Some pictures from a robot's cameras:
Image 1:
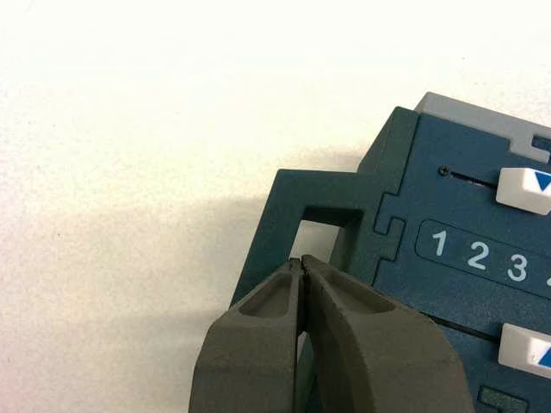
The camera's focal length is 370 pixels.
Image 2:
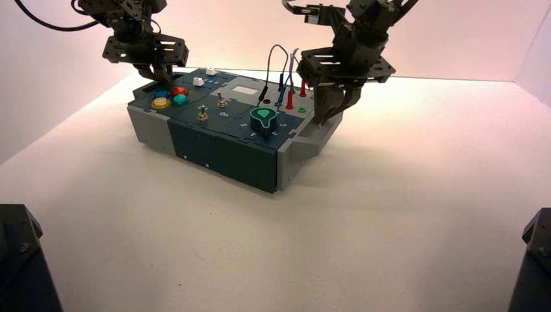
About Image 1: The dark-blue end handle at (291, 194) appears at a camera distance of 0.146 m.
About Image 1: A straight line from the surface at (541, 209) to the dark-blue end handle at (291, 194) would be 0.093 m long.
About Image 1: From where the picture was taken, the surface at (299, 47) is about 0.252 m away.
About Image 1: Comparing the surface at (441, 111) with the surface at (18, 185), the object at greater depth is the surface at (18, 185).
